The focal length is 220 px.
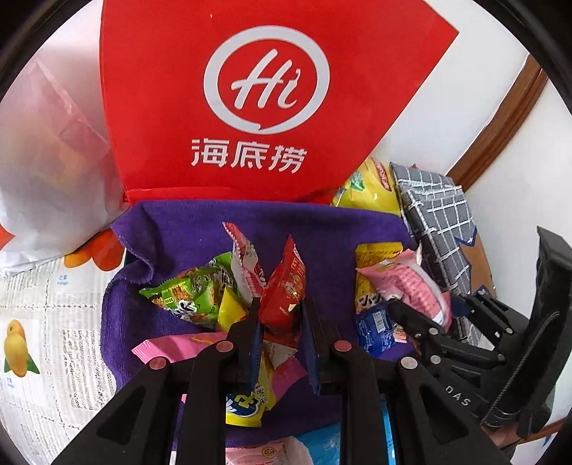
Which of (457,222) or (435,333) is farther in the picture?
(457,222)

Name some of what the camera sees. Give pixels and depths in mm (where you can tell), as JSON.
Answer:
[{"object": "small red snack packet", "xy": [284, 286], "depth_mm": 109}, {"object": "white plastic bag", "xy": [47, 161]}, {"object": "pink bag", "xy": [411, 286], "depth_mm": 140}, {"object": "green packet", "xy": [190, 290], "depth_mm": 129}, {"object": "purple cloth", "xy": [186, 233], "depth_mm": 200}, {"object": "fruit-print table cover", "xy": [47, 322]}]

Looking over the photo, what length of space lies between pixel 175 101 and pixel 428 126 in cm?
43.2

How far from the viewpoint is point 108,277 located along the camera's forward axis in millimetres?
162

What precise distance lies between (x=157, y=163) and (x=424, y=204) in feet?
1.27

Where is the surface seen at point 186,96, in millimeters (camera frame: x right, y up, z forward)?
(-62, 98, 107)

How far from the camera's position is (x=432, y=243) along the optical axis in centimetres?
25.0

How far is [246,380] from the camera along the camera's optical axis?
64 millimetres

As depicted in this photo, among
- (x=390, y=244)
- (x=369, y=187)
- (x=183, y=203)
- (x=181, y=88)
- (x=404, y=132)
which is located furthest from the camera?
(x=404, y=132)

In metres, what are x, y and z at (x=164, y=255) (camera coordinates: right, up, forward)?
(-0.111, -0.006, 0.187)

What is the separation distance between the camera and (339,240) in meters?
0.26

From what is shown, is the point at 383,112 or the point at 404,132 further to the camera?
the point at 404,132

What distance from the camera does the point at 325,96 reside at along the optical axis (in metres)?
0.13

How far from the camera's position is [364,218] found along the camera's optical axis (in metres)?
0.26

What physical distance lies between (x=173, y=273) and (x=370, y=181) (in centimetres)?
27.2

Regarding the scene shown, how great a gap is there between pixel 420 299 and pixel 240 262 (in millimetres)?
135

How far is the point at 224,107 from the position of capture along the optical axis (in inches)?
4.83

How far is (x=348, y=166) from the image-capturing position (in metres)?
0.20
